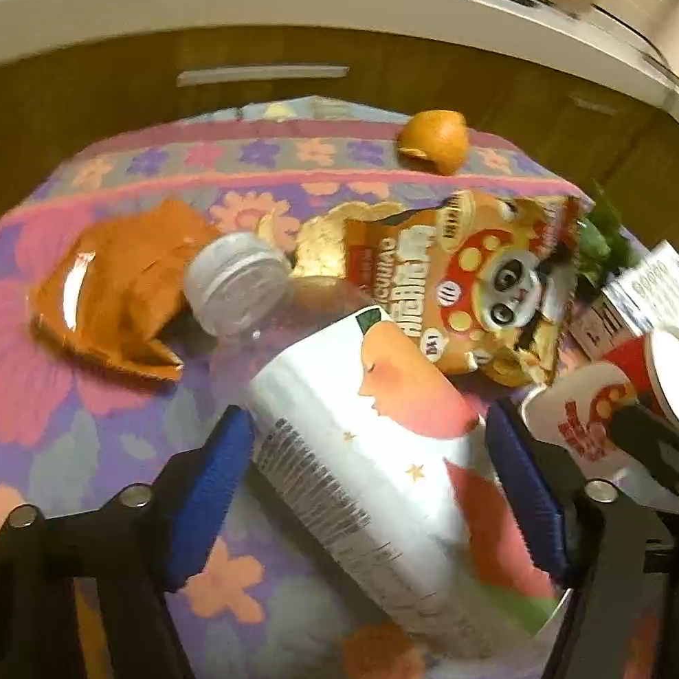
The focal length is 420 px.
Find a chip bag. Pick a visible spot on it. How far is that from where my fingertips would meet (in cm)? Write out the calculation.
Where the fingertips would meet: at (369, 414), depth ≈ 13.1 cm
Chip bag: at (475, 278), depth ≈ 17.6 cm
Forward = object depth - fingertip depth = 17.6 - 13.1 = 4.5 cm
Right of the fingertips ≈ 4.5 cm
Down from the fingertips ≈ -4.5 cm
Distance = sqrt(forward^2 + right^2 + down^2) = sqrt(4.5^2 + 4.5^2 + (-4.5)^2) = 7.8 cm
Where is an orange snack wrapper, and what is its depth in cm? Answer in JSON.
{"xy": [108, 297], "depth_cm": 15.0}
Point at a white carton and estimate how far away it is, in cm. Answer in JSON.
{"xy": [654, 293], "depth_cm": 22.6}
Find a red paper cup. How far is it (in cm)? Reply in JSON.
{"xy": [670, 374], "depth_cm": 12.5}
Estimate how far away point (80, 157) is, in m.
0.225
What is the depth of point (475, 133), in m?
0.349
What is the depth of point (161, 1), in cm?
20.3
